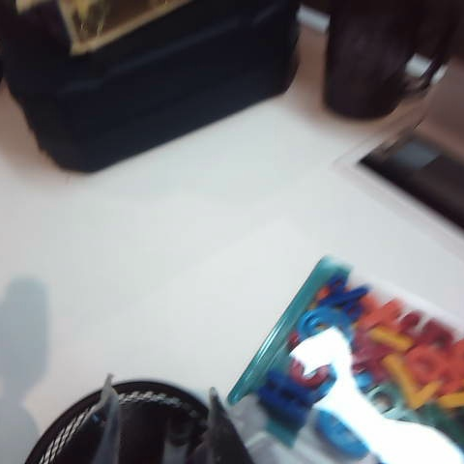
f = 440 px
how much further does the gripper need to advance to be level with the dark case at pixel (214, 57)
Give it in centimetres. Digits only.
35.5
In the end effector's frame, what's the up/down move from the current aim to the black mug at pixel (373, 33) (centimetres)? Digits only. Use signs: + is down.
-3.0
Should the hand be moved left or right to match up with the black mug at pixel (373, 33)?
right
How far is the dark case at pixel (214, 57) displaced sideways from the gripper fingers (centimetres)? Digits only. Positive means right.
1.2
what's the forward distance to the black mug at pixel (373, 33) from the fingertips along the gripper's pointing direction
Give it in centimetres. Digits only.
33.6
